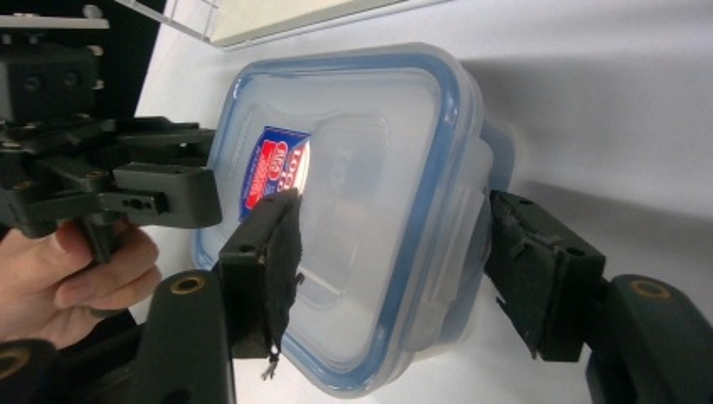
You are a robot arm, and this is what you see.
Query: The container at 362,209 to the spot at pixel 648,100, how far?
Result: 8.5 cm.
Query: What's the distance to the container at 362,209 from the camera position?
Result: 8.2 cm.
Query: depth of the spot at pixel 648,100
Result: 9.8 cm.
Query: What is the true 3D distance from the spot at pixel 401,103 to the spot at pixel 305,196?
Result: 3.5 cm.
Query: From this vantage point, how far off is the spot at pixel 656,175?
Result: 9.4 cm.
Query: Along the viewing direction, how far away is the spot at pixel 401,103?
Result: 8.0 cm.
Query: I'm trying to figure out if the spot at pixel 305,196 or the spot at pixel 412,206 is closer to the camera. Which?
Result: The spot at pixel 412,206.
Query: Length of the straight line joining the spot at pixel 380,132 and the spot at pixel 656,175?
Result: 7.4 cm.
